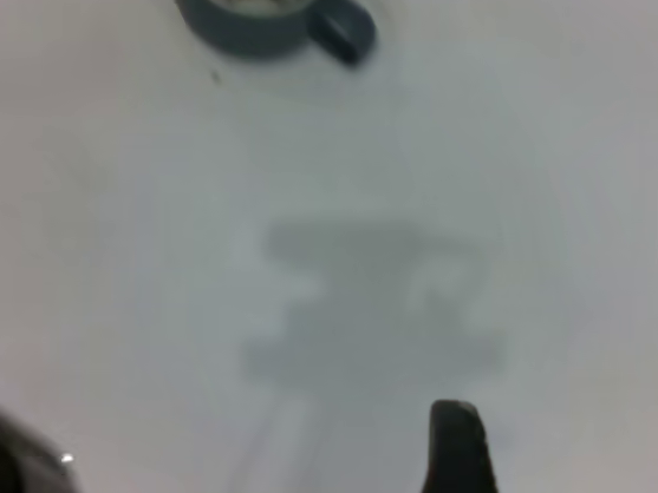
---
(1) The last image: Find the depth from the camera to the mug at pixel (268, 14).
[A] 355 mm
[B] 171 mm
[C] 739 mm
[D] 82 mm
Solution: A
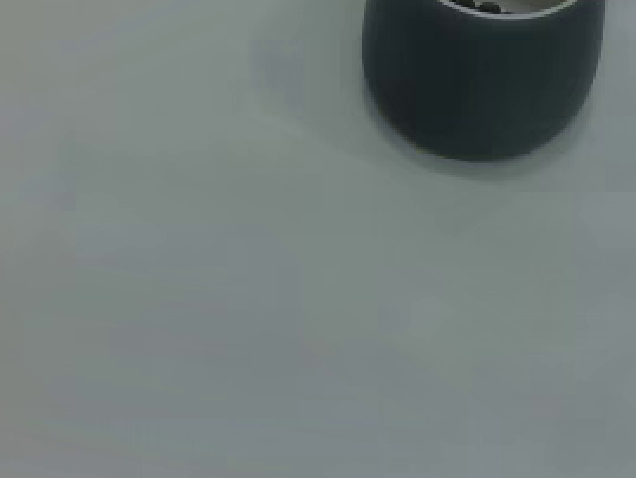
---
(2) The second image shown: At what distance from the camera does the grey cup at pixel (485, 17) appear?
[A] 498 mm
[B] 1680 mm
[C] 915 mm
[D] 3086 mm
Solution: A
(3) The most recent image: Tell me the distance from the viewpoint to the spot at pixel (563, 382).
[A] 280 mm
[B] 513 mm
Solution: B
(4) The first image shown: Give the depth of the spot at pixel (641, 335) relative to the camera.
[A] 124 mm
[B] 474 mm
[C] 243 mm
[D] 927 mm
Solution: B
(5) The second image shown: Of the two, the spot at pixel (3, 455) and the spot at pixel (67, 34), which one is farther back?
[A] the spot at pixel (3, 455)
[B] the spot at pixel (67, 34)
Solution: B
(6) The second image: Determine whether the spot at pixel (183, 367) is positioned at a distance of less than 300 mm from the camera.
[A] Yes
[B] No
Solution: B
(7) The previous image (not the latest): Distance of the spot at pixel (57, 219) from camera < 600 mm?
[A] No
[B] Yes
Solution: B
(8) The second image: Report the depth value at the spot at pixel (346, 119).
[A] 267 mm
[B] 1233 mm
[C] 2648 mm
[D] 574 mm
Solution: D
